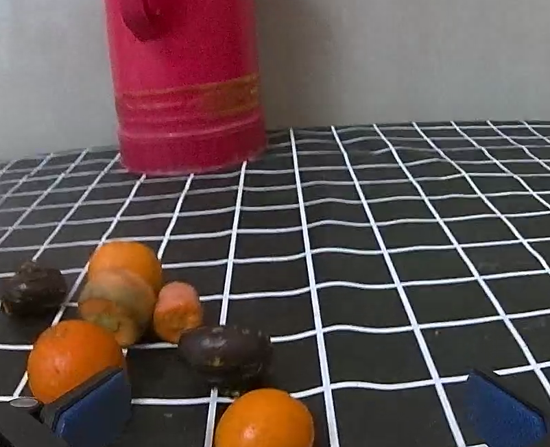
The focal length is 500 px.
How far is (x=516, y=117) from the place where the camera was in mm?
576

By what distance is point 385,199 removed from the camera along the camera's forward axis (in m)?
0.37

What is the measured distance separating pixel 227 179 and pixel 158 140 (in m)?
0.07

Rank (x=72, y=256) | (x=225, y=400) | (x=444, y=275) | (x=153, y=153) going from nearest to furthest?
(x=225, y=400) → (x=444, y=275) → (x=72, y=256) → (x=153, y=153)

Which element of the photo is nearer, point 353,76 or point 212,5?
point 212,5

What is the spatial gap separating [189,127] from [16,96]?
0.28 m

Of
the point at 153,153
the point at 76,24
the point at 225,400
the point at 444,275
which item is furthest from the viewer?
the point at 76,24

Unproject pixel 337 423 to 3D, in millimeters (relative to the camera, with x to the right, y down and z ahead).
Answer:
(22, 73, 177)

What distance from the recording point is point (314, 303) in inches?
9.93

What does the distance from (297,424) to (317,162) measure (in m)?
0.32

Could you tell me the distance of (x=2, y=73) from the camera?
541 mm

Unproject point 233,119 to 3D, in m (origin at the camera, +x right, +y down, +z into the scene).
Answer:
(-0.037, -0.092, 0.450)

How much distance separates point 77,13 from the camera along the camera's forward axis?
52.1 cm

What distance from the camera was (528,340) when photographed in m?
0.21

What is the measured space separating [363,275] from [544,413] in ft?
0.62

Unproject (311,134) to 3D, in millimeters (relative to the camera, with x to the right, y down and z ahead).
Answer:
(38, -94, 534)

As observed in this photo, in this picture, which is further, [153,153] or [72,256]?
[153,153]

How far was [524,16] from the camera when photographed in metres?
0.53

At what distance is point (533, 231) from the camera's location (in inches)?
12.16

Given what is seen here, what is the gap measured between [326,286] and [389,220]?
92 mm

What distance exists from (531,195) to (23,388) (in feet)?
1.19

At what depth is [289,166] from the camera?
0.45 meters

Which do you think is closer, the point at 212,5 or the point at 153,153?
the point at 212,5
